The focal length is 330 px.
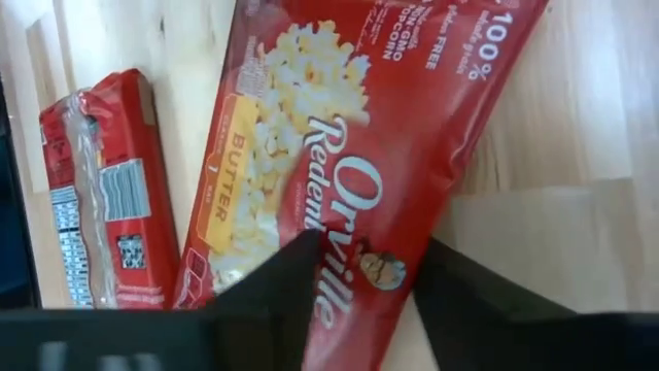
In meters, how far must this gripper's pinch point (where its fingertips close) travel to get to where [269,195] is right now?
0.04

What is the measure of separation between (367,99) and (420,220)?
0.04m

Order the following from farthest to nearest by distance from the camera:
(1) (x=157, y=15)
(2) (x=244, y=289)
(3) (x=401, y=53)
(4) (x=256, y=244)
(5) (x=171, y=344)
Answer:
(1) (x=157, y=15)
(4) (x=256, y=244)
(3) (x=401, y=53)
(2) (x=244, y=289)
(5) (x=171, y=344)

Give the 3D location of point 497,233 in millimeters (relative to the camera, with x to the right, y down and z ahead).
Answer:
(42, 12, 82)

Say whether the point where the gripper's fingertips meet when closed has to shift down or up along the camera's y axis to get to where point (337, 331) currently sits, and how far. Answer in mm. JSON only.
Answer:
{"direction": "down", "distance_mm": 26}

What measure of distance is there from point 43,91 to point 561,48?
282mm

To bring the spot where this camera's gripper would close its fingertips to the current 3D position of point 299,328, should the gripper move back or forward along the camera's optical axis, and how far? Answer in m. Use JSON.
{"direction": "back", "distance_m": 0.035}

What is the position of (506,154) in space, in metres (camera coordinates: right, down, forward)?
(0.043, -0.008, 0.081)

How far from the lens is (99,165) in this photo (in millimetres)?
157

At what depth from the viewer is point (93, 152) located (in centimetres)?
15.9

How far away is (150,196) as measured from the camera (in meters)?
0.14

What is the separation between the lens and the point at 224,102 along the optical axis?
0.402 ft

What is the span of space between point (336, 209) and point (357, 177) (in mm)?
12

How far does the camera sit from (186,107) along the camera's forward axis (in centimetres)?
14.6

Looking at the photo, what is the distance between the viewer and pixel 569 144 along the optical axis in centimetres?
7.4

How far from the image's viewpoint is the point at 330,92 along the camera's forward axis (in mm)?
100

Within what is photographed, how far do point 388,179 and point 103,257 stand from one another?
0.15 meters

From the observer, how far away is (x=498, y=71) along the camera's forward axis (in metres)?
0.08

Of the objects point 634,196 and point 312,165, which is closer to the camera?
point 634,196

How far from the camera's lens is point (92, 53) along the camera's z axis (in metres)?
0.18

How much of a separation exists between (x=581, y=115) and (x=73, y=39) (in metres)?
0.25

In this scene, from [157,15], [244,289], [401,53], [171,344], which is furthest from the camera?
[157,15]

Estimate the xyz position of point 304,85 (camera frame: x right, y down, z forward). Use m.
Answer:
(-0.008, -0.032, 0.104)

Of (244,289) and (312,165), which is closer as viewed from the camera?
(244,289)

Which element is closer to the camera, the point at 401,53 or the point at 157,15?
the point at 401,53

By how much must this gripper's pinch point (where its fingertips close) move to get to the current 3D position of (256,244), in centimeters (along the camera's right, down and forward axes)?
(-3.6, 0.2, 0.8)
